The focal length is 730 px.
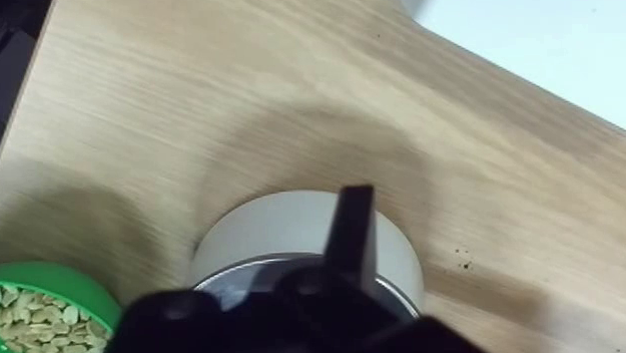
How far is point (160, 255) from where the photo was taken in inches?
20.93

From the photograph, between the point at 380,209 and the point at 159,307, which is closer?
the point at 159,307

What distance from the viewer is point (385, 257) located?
45.6 cm

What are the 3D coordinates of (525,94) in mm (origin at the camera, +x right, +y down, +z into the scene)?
(136, -52, 458)

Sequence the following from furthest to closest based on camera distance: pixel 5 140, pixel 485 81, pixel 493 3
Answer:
pixel 5 140 → pixel 485 81 → pixel 493 3

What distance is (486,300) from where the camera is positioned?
0.54m

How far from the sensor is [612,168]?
477 mm

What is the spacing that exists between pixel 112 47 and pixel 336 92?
5.33 inches

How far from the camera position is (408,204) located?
50.3cm

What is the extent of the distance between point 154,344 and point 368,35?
14.41 inches

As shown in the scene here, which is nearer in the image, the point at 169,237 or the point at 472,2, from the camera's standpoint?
the point at 472,2

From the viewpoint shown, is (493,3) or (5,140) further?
(5,140)

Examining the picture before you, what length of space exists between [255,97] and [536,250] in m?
0.22

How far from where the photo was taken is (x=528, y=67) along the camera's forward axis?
1.290ft

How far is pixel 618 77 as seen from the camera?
391 millimetres

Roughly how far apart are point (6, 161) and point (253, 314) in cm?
42.5

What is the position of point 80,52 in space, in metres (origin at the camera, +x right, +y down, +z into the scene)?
(-0.136, -0.075, 0.468)

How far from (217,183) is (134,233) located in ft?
0.22

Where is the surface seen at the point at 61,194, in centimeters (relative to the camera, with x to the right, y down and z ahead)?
(-15.9, 1.0, 51.3)

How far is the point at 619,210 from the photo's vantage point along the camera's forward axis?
49.1cm

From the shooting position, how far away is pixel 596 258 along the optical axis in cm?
51.2

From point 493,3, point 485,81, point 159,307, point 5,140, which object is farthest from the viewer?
point 5,140

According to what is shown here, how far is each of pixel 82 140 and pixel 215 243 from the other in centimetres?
10.7
